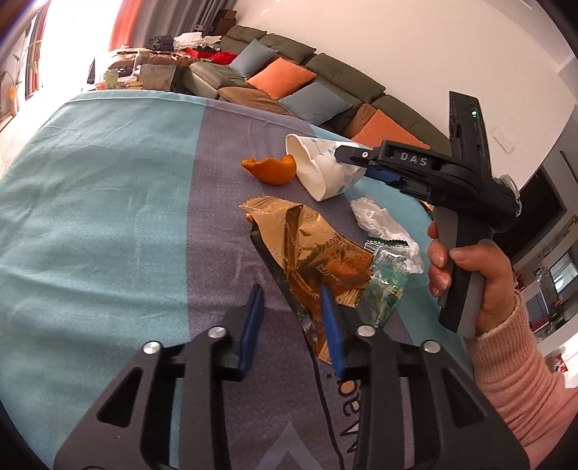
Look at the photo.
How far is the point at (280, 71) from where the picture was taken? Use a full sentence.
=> From the viewpoint of this photo, the point at (280, 71) is 1.47 m away.
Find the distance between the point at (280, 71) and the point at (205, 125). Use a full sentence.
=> The distance of the point at (280, 71) from the point at (205, 125) is about 1.76 m.
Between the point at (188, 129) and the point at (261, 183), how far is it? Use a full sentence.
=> The real-world distance between the point at (261, 183) and the point at (188, 129) is approximately 0.09 m.
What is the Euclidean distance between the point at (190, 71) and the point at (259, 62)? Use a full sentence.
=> The vector from the point at (190, 71) to the point at (259, 62) has a length of 0.67 m.
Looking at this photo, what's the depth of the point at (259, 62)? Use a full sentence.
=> The point at (259, 62) appears at a camera distance of 1.57 m.
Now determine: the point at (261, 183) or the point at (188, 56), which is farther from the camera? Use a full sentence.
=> Of the pair the point at (261, 183) and the point at (188, 56), the one farther out is the point at (188, 56).
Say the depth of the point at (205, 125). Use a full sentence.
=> Along the camera's viewing axis, the point at (205, 125) is 0.19 m out.
